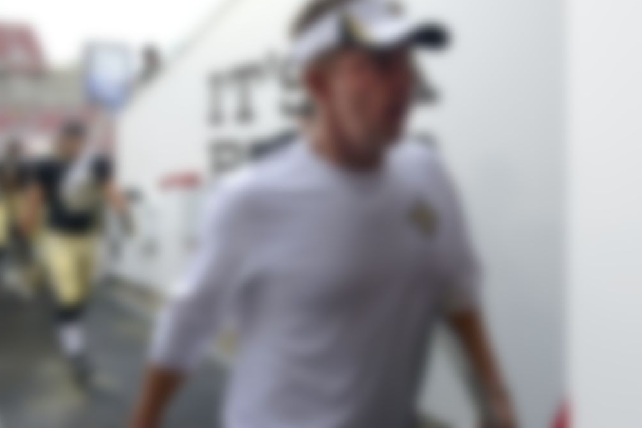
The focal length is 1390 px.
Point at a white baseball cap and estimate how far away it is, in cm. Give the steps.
Location: (364, 29)
Edges: (294, 40), (439, 25)
Apparent span = √((439 − 294)² + (40 − 25)²) = 146 px
Physical span ≈ 24.9 cm
Depth = focal length × physical span ÷ apparent span = 1390 × 24.9 ÷ 146 = 237.1 cm
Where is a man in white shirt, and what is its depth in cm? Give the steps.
Location: (333, 248)
Edges: (294, 425), (389, 0)
Apparent span = √((389 − 294)² + (425 − 0)²) = 435 px
Physical span ≈ 77.3 cm
Depth = focal length × physical span ÷ apparent span = 1390 × 77.3 ÷ 435 = 247.0 cm
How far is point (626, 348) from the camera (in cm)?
187.5
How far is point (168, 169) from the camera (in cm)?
296.5
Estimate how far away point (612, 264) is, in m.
1.896
